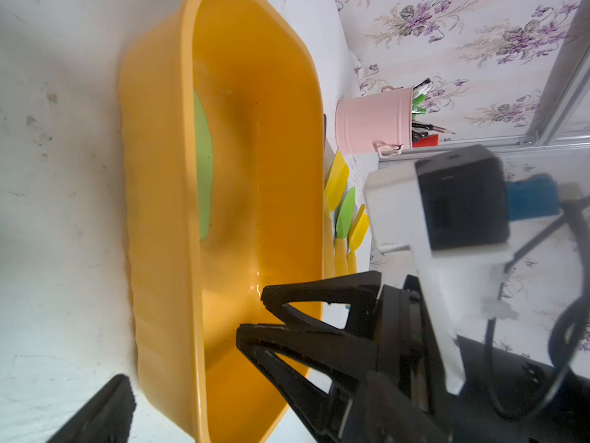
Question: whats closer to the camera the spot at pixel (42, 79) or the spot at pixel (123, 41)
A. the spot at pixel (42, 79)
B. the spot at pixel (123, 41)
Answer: A

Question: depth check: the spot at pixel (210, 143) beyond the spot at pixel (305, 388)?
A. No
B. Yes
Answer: B

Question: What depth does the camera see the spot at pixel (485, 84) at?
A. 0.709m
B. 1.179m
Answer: A

